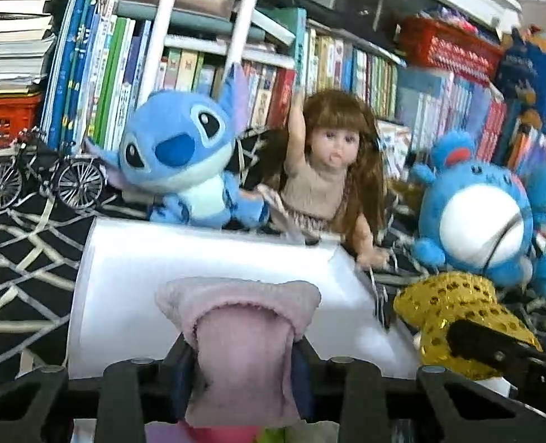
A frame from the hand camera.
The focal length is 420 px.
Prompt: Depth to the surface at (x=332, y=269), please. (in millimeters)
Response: ~525 millimeters

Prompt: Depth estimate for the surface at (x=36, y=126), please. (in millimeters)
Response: ~510 millimeters

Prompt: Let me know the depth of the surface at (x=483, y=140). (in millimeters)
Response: ~822 millimeters

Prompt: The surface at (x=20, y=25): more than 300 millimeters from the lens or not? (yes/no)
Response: Yes

